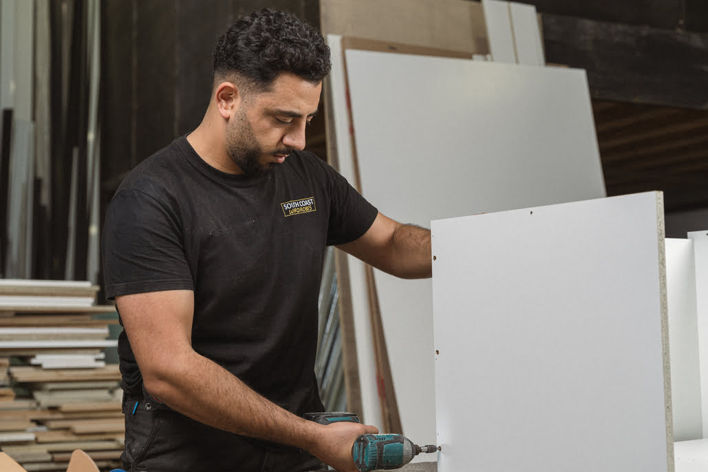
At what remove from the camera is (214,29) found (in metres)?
5.54

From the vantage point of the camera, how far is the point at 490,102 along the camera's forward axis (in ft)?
11.1

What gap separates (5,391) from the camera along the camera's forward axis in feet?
11.3

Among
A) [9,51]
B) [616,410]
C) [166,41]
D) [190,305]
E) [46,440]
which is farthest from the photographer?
[166,41]

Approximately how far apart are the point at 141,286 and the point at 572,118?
252cm

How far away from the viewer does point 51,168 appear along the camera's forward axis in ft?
15.2

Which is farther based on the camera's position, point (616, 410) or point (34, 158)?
point (34, 158)

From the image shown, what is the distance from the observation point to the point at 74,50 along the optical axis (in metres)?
4.78

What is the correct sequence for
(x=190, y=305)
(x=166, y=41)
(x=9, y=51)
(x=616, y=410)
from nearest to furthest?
(x=616, y=410), (x=190, y=305), (x=9, y=51), (x=166, y=41)

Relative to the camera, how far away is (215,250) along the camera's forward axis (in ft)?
5.53

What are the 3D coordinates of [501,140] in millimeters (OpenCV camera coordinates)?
(610, -396, 3368)

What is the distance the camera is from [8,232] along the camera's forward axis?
448 centimetres

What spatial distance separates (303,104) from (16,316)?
7.72 ft

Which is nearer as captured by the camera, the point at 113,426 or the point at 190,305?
the point at 190,305

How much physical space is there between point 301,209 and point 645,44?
11.4 ft

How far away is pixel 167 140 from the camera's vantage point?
5.90m

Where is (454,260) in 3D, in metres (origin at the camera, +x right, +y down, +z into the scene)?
(0.19, 0.05, 1.53)

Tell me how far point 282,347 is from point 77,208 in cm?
325

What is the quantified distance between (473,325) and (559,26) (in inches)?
127

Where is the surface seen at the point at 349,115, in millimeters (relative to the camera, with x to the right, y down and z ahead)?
(-16, -464, 3140)

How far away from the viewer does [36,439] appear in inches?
139

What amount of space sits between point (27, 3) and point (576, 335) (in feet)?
14.0

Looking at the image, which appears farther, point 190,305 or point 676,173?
point 676,173
